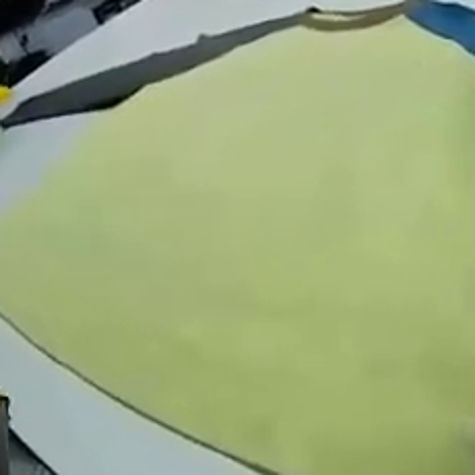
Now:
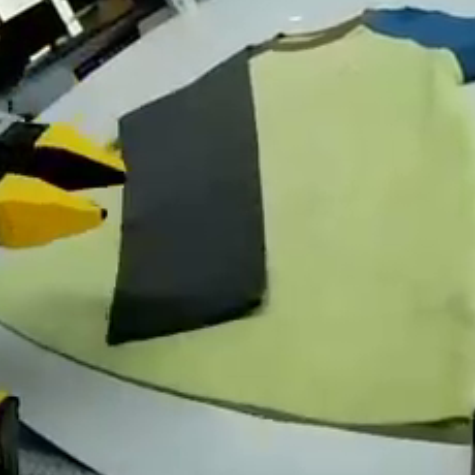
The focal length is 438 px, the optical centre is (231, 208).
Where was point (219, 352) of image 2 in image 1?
[220, 381]
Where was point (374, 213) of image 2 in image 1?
[402, 246]
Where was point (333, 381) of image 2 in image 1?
[337, 438]
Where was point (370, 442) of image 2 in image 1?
out of view
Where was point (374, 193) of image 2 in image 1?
[405, 221]
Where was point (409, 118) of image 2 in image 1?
[449, 136]
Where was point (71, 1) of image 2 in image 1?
out of view
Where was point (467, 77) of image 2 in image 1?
out of view
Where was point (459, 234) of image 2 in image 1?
out of view
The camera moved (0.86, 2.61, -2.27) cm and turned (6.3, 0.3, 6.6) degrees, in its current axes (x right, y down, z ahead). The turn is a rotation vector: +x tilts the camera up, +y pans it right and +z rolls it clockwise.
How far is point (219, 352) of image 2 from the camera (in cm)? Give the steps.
Same point in image 1: (220, 381)
Lens distortion: too large to triangulate
Depth by eye: about 18.0 cm
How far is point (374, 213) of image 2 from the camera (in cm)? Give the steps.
Same point in image 1: (402, 246)
Lens distortion: too large to triangulate
Depth by eye: about 20.7 cm
